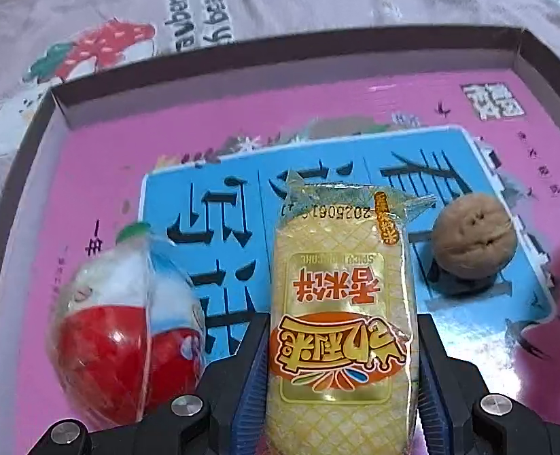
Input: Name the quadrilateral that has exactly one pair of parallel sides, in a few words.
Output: A trapezoid (or trapezium)
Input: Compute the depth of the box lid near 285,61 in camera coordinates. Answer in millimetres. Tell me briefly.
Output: 224 mm, roughly.
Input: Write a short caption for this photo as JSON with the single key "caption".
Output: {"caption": "A gripper around a wrapped snack in a shallow box, with a walnut and a red and white wrapped item nearby"}
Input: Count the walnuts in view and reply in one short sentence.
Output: There is one walnut.
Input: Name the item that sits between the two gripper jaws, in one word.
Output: Snack
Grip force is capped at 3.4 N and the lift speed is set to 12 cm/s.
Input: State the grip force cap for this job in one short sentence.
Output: The grip force is capped at 3.4 N.
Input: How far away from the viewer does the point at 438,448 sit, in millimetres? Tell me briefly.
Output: The camera is 73 mm from the point at 438,448.
